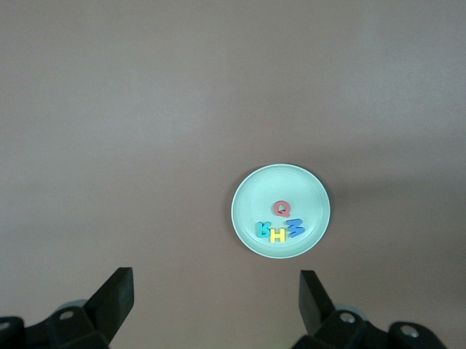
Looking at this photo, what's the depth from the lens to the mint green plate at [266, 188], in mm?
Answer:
Looks like 589 mm.
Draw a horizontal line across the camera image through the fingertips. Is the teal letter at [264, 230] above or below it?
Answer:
In the camera image, the teal letter at [264, 230] is above the fingertips.
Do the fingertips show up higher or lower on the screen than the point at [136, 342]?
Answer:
In the picture, the fingertips appear higher than the point at [136, 342].
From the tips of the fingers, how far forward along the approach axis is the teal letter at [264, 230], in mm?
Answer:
The teal letter at [264, 230] is 428 mm ahead.
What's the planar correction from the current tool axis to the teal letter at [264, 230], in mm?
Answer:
It's 72 mm to the right and 88 mm down.
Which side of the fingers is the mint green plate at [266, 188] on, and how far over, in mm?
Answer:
Estimate: 74 mm to the right.
